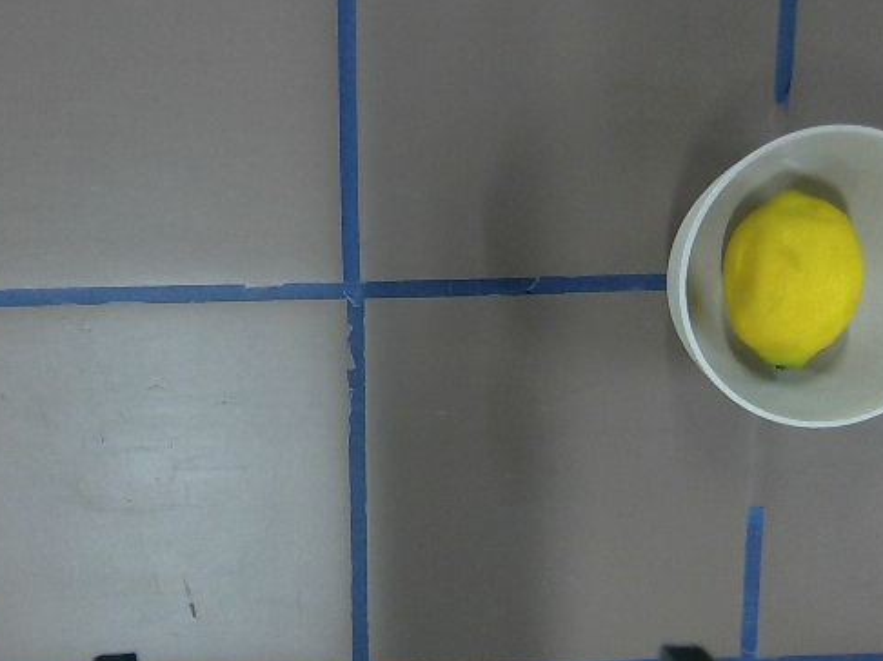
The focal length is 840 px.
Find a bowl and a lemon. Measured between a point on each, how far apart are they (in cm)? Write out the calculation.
Bowl: at (833, 402), depth: about 44.9 cm
Lemon: at (791, 280), depth: about 43.2 cm
Difference in the image plane: about 7.1 cm
Depth difference = 44.9 - 43.2 = 1.7 cm
Total distance = sqrt(difference in the image plane^2 + depth difference^2) = sqrt(7.1^2 + 1.7^2) = 7.3 cm
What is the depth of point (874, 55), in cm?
47.2
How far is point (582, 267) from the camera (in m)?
0.489
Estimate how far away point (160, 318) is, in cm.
49.4
